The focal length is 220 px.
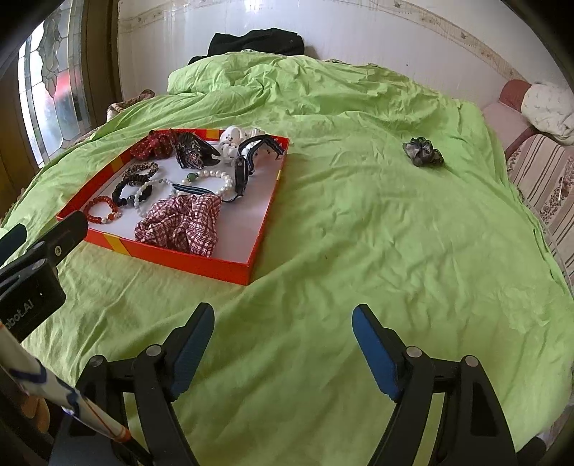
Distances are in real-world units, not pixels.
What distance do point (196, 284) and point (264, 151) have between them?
0.676 feet

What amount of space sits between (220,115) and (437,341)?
0.587 m

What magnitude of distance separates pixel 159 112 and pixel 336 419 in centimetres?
69.2

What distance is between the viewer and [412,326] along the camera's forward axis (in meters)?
0.161

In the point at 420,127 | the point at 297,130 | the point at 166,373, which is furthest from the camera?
the point at 420,127

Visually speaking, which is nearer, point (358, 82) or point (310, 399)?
point (310, 399)

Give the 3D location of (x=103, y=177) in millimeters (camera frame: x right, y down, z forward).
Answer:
(-270, -106, 238)

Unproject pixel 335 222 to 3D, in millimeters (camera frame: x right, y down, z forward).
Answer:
(59, -28, 242)

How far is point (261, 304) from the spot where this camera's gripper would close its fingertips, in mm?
39

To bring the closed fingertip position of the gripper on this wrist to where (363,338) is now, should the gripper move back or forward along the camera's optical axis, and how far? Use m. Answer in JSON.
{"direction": "back", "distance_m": 0.033}

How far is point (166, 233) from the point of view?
6.66 inches

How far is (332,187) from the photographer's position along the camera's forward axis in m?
0.285

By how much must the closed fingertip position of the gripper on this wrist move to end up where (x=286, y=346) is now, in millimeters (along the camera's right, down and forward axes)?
(2, 35, 18)

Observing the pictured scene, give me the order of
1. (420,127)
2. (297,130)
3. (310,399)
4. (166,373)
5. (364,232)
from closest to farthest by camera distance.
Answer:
(166,373)
(310,399)
(364,232)
(297,130)
(420,127)

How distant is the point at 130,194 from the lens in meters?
0.236

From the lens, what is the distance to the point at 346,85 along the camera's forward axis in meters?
0.447

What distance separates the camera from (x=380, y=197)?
0.930 feet

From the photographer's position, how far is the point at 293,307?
0.170m

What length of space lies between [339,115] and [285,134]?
0.199 m

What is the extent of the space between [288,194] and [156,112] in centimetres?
49.8

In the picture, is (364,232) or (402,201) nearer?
(364,232)

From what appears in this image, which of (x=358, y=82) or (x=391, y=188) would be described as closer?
(x=391, y=188)

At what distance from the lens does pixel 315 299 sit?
17.7 cm

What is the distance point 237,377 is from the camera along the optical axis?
12.9cm

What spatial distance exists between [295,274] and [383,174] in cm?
26.7

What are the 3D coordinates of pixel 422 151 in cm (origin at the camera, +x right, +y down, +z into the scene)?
(31.3, -21.7, 38.9)

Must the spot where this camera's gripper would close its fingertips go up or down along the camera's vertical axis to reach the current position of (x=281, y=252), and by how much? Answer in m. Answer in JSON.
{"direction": "up", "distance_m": 0.032}
